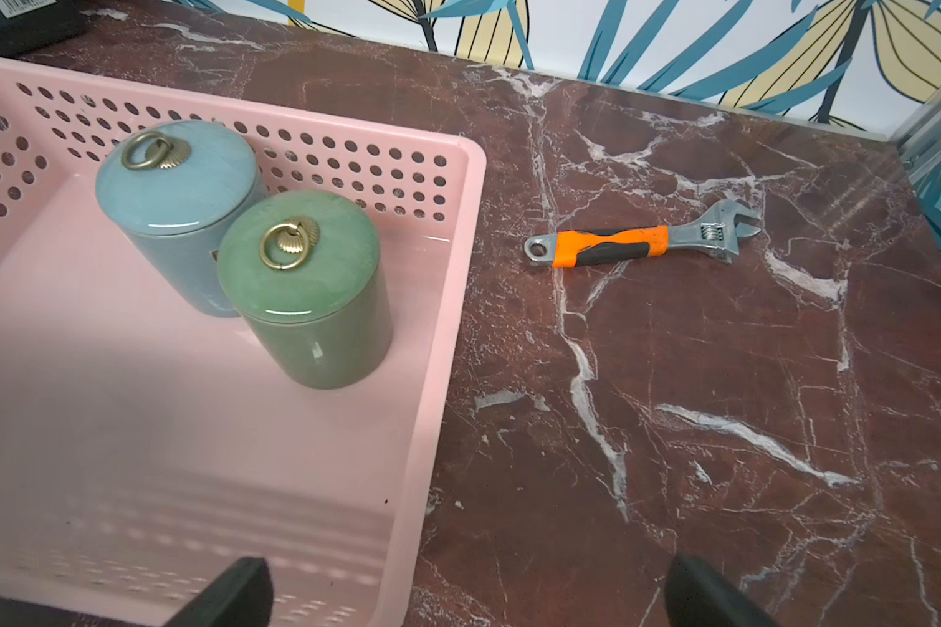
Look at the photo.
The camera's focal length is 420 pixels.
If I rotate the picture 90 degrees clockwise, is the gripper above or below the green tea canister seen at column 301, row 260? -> below
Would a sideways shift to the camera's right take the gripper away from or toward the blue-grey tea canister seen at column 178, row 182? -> away from
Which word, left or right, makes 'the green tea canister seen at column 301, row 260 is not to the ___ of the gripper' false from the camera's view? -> left
